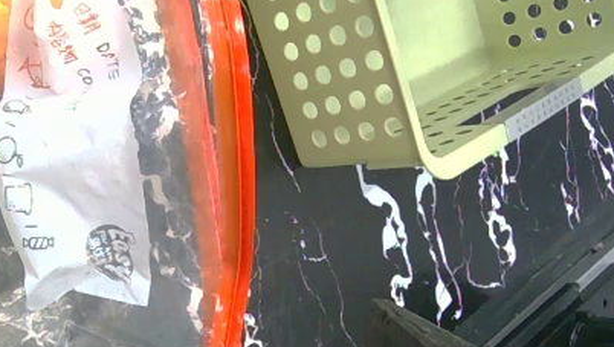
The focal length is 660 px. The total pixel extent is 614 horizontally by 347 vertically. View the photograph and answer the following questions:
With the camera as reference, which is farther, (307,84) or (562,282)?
(562,282)

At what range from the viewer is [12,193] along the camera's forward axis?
7.86 inches

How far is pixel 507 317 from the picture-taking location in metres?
0.48

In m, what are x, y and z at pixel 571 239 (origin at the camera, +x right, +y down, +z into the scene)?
(0.200, 0.052, 0.552)

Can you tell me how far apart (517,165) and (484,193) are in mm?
45

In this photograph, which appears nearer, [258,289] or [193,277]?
[193,277]

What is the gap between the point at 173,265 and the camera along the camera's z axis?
0.755ft

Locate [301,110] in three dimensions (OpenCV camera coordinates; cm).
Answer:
(-0.4, -3.1, 33.7)

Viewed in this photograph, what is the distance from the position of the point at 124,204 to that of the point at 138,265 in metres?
0.03

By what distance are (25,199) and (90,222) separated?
0.03 metres

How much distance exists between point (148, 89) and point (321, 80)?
13.2cm

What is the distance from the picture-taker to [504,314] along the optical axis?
482mm

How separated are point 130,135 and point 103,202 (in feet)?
0.09

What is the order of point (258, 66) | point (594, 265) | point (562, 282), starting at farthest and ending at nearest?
point (594, 265) > point (562, 282) > point (258, 66)

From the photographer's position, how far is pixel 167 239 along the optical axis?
0.745ft

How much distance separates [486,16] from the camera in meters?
0.47

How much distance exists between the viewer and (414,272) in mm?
416

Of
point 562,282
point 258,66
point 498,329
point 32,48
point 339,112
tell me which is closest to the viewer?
point 32,48

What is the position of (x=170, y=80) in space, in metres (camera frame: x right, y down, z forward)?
(-0.042, -0.028, 0.200)

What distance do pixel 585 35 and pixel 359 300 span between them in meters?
0.21

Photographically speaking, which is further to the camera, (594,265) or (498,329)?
(594,265)

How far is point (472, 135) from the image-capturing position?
0.33 metres

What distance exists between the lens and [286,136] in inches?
13.86
